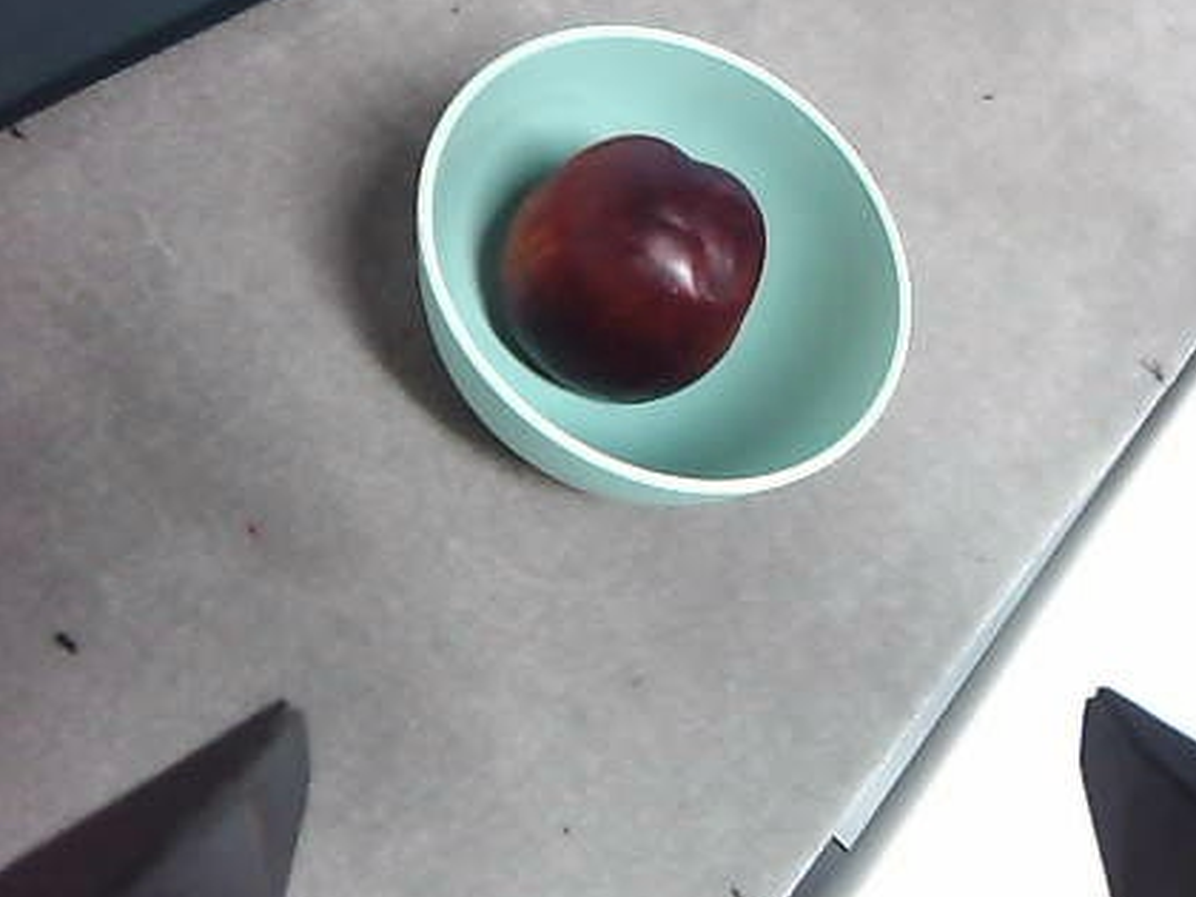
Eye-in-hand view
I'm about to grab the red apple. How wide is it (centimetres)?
5.7

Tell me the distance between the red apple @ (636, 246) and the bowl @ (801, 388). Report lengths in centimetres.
6.3

